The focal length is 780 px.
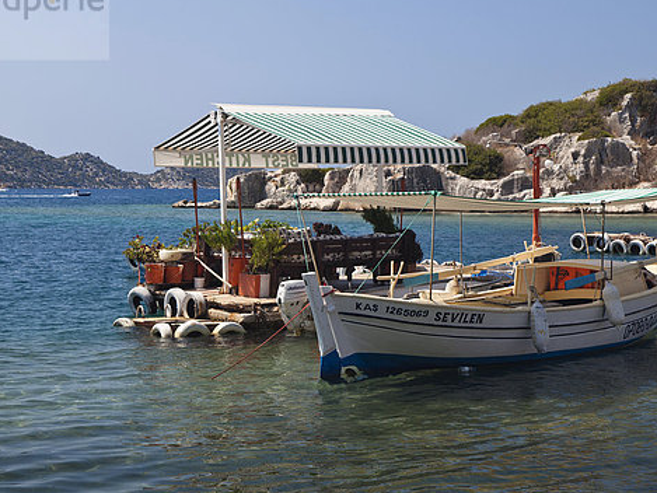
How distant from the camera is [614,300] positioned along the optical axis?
16332 millimetres

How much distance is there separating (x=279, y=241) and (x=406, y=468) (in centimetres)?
977

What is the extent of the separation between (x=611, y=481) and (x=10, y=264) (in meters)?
35.6

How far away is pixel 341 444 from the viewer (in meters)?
10.9

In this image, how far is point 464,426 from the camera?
11.7 m

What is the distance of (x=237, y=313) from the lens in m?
18.8

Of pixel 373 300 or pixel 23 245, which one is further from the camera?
pixel 23 245

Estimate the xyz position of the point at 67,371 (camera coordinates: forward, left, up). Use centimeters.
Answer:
(1509, 505, -243)

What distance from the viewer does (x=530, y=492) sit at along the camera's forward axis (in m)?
9.22

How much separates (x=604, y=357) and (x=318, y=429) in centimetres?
775

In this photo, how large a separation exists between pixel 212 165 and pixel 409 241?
21.2 ft

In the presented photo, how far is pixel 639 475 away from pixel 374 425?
3.73 metres

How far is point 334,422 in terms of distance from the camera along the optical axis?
11873mm

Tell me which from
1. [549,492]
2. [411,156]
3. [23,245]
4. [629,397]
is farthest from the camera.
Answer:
[23,245]

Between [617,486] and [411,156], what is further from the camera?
[411,156]

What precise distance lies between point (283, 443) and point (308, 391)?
2728 mm

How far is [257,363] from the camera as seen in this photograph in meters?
15.7

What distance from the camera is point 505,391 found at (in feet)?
44.9

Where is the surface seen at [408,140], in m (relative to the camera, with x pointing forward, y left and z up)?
(20.31, -2.08, 2.75)

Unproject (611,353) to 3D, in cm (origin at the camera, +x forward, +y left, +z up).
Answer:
(1694, -610, -231)

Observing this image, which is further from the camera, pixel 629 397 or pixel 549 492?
pixel 629 397

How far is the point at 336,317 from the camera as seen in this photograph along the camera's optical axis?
1347 cm

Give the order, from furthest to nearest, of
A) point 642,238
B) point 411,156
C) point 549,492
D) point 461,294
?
point 642,238 > point 411,156 > point 461,294 > point 549,492
